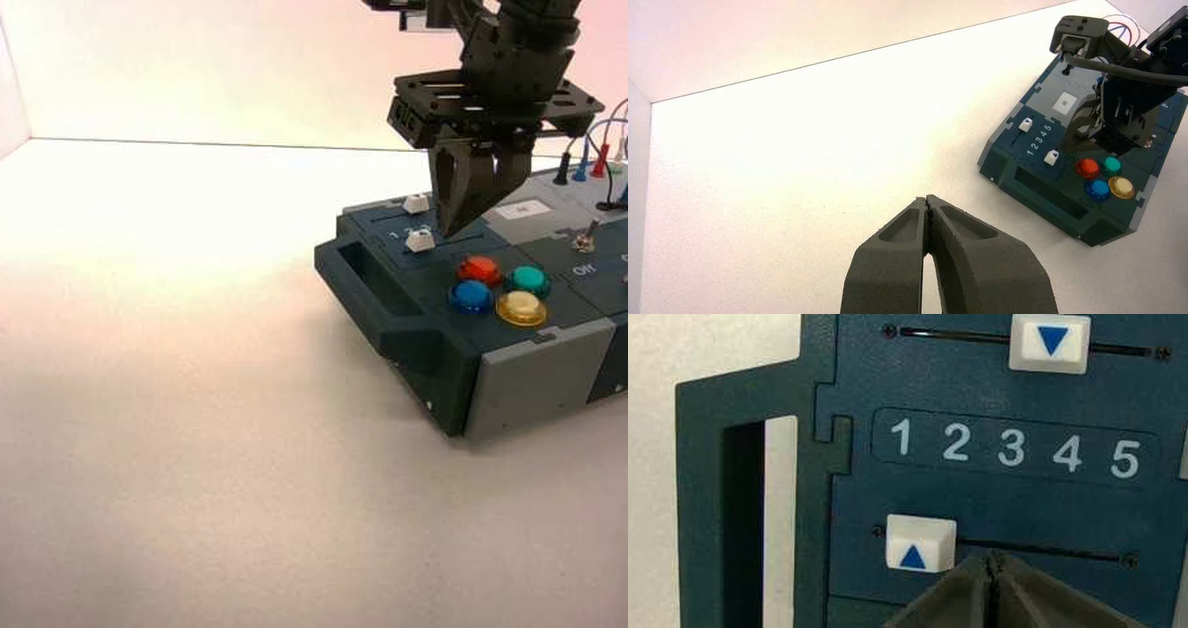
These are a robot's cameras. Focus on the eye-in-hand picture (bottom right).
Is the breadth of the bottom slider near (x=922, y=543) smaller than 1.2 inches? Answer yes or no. Yes
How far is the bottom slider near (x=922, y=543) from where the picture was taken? 5.9 inches
